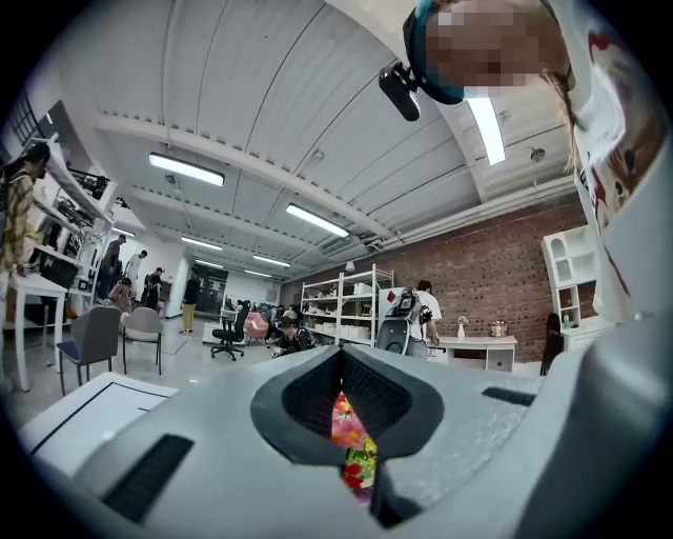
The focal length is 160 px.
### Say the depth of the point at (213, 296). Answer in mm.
The camera is 4844 millimetres from the point at (213, 296).

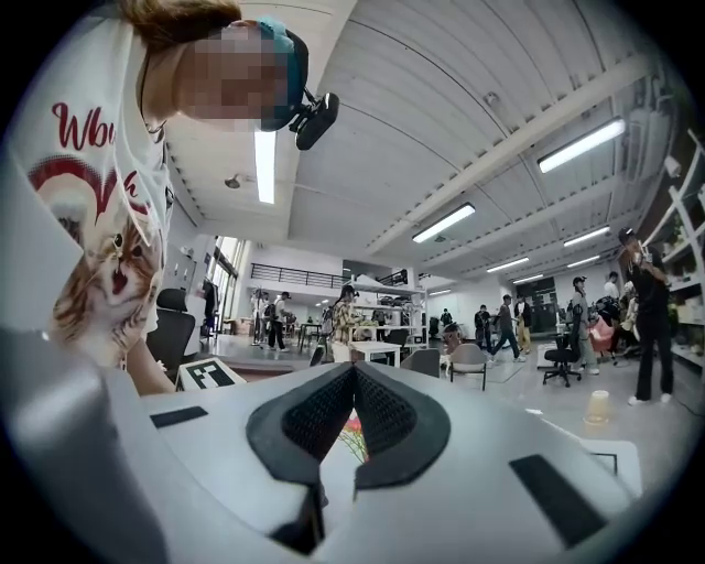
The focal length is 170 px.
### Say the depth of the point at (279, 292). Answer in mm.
The camera is 4948 millimetres from the point at (279, 292).

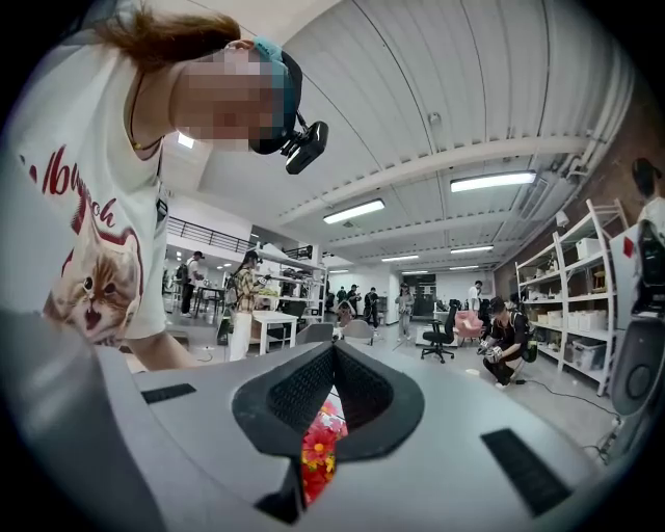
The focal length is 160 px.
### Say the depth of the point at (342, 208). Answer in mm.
The camera is 3271 millimetres from the point at (342, 208).

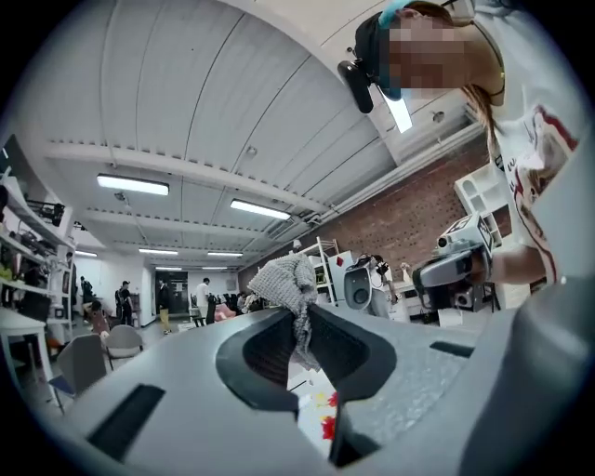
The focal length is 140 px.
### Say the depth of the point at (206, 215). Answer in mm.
The camera is 2990 millimetres from the point at (206, 215).

